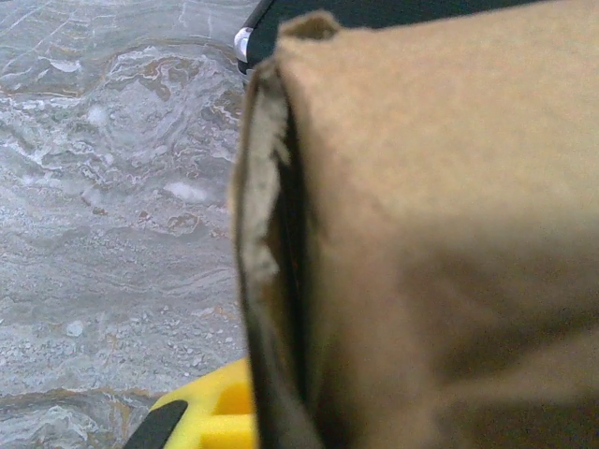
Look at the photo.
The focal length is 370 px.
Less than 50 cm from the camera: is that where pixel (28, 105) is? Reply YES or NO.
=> YES.
